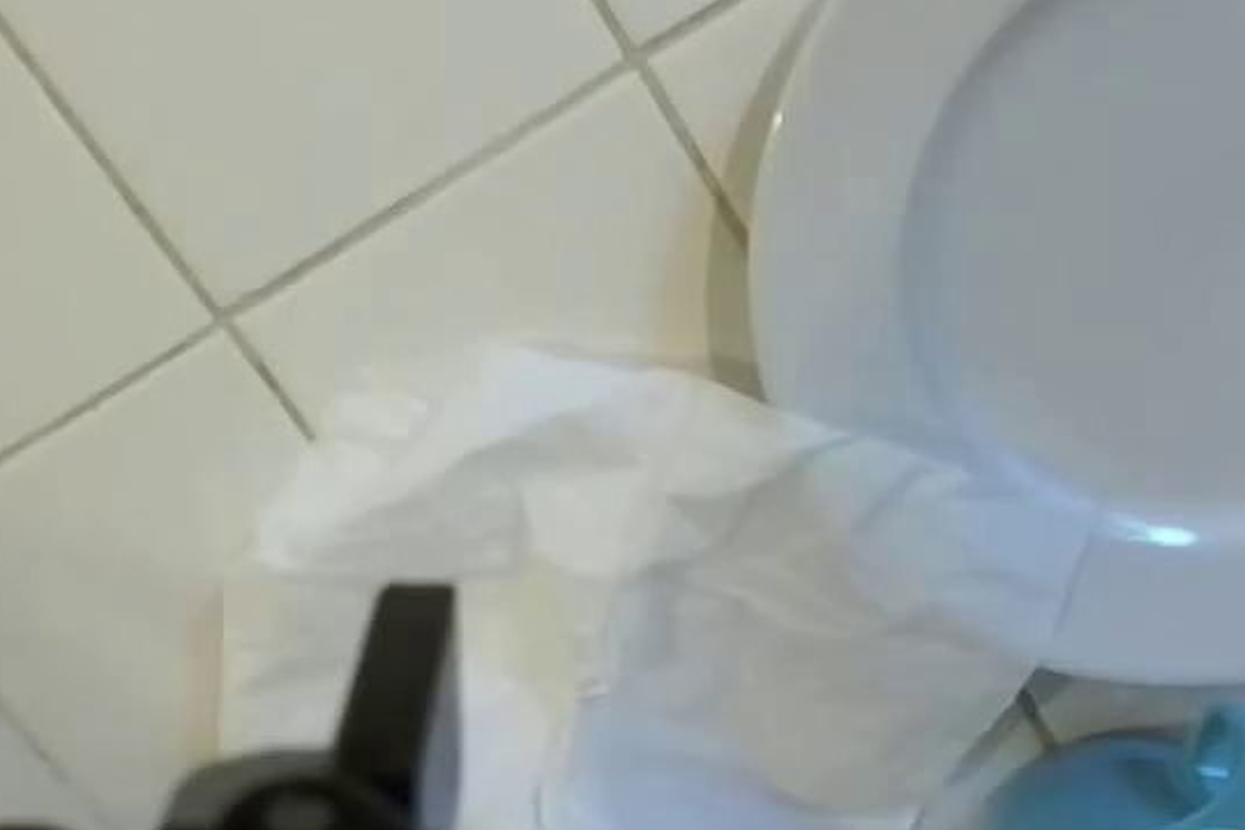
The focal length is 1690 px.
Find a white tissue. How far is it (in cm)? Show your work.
Position in the image: (761, 595)
Edge pixels: (302, 463), (948, 776)
Apparent span = √((948 - 302)² + (776 - 463)²) = 718 px
True span ≈ 18.1 cm
Distance = focal length × true span / apparent span = 1690 × 18.1 / 718 = 42.6 cm
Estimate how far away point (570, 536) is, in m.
0.41
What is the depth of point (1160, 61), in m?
0.36
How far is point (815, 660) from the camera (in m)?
0.42
